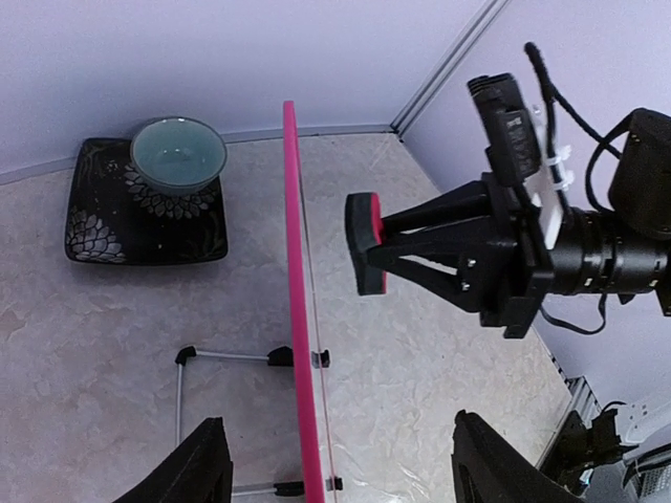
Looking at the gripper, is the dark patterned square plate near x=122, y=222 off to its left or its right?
left
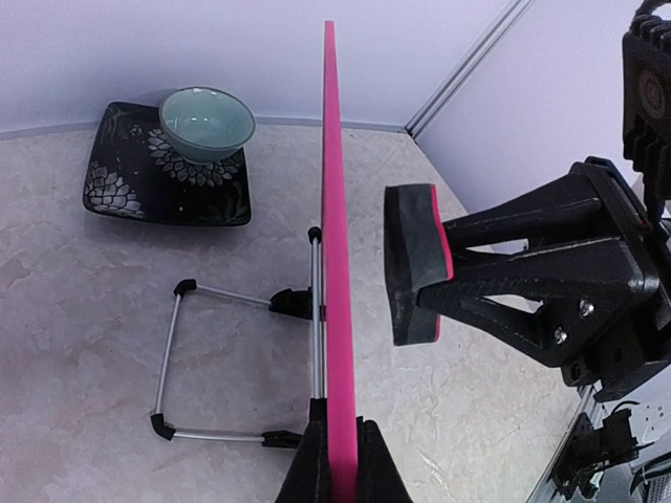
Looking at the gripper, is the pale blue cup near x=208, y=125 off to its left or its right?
left
